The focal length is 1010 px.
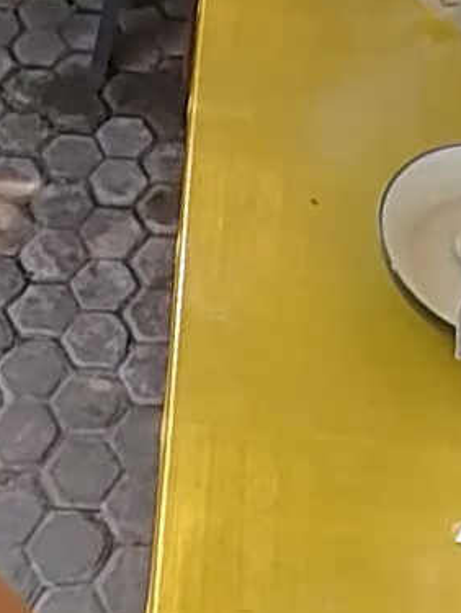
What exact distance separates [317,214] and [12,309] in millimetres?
935

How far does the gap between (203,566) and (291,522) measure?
0.196 feet

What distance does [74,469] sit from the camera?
1.502 m

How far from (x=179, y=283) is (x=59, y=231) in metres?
1.005

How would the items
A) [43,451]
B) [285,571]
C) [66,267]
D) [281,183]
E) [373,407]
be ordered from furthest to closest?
[66,267]
[43,451]
[281,183]
[373,407]
[285,571]

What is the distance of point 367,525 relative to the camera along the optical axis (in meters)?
0.649

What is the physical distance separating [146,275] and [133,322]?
0.099m

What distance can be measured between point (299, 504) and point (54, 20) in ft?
5.035

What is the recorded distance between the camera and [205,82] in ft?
2.712

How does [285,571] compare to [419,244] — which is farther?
[419,244]

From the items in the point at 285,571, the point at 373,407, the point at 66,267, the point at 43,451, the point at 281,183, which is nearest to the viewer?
the point at 285,571

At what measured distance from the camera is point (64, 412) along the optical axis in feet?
5.057

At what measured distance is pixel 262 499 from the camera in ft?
2.138

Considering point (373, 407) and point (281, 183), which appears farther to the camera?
point (281, 183)

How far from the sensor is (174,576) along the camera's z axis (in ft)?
2.049

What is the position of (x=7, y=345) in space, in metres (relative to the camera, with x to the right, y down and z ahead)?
(-0.335, 0.055, 1.591)

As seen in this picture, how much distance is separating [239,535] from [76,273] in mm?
1081

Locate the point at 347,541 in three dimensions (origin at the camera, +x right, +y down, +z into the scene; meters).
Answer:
(0.073, 0.143, 0.641)

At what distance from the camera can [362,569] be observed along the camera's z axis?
24.89 inches

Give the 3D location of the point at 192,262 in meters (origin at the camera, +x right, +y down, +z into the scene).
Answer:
(-0.028, -0.033, 0.749)

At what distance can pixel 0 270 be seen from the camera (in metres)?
1.654

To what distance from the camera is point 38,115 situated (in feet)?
6.023
